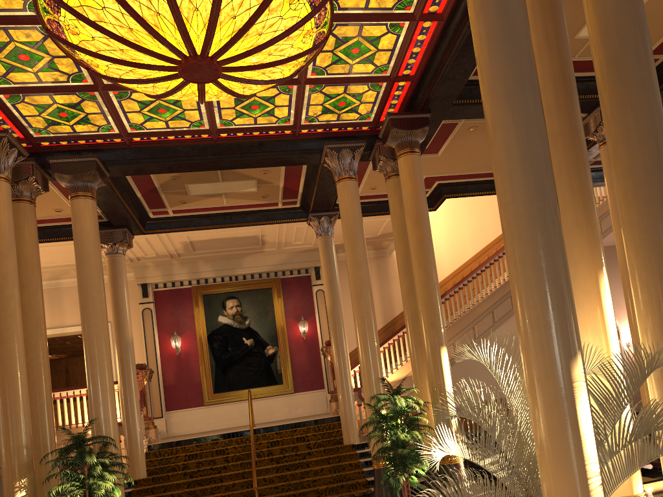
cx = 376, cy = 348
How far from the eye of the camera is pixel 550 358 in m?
3.21

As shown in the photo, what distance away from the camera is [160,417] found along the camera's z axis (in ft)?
51.1

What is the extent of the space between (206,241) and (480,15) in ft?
39.0

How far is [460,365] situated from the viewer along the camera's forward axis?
13808 mm

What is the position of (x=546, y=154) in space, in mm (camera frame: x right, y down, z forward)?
(996, -1148, 3334)

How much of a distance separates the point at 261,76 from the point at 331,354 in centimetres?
734

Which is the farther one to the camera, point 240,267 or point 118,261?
point 240,267

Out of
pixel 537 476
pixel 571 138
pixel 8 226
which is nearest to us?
pixel 537 476

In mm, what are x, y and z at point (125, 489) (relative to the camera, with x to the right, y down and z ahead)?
(-4737, 2691, 10754)

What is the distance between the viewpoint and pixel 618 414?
3536 millimetres

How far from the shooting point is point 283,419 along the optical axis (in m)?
16.3

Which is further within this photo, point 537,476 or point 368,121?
point 368,121

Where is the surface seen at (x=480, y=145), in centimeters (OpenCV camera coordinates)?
(191, -379, 1053)

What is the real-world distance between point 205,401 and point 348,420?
19.5 ft

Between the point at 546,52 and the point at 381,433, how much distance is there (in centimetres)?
506

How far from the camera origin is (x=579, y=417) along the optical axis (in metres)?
3.18

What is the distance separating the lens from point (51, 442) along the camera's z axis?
7.82m

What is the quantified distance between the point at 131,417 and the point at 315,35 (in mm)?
7821

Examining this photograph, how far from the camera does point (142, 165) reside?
865 centimetres

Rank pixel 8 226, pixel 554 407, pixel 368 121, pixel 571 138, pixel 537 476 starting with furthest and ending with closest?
pixel 368 121
pixel 8 226
pixel 571 138
pixel 537 476
pixel 554 407

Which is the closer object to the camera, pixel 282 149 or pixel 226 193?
pixel 282 149

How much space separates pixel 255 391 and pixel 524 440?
13168 millimetres

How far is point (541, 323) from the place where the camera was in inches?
127
